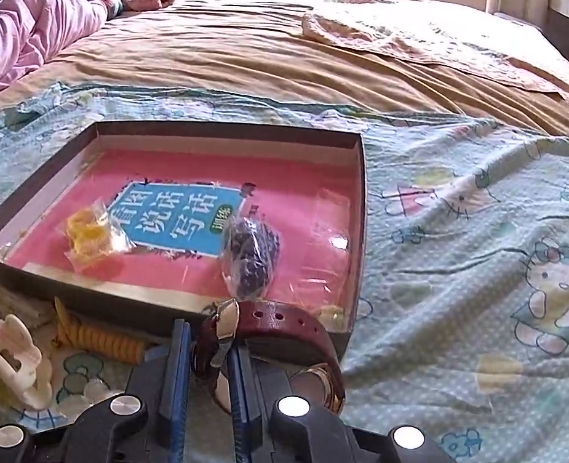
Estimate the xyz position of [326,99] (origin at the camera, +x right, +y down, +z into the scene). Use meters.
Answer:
(0.064, -0.183, 0.506)

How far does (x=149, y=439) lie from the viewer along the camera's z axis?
66 millimetres

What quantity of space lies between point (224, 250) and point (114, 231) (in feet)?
0.309

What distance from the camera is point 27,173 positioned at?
382 millimetres

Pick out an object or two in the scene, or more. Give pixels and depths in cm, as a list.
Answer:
- dark red watch [285, 321]: 11.5 cm
- orange coil [101, 337]: 20.8 cm
- pink floor [334, 198]: 33.3 cm
- white hair clip [8, 355]: 17.8 cm

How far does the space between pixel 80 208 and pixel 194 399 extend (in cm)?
22.5

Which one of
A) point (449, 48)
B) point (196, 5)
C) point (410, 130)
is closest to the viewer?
point (410, 130)

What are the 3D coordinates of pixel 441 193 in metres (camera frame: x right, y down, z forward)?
(0.147, -0.034, 0.326)

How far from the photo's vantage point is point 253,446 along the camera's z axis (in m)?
0.071

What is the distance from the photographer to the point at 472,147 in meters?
0.402

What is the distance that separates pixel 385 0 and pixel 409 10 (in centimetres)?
21.8

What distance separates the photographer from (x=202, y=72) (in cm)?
60.6

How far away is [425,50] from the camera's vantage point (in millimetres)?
681

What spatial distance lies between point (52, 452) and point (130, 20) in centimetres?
144.8

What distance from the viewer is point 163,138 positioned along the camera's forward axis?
1.282 ft

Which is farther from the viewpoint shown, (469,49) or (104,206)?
(469,49)

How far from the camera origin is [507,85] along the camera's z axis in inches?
23.23

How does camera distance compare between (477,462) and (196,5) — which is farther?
(196,5)
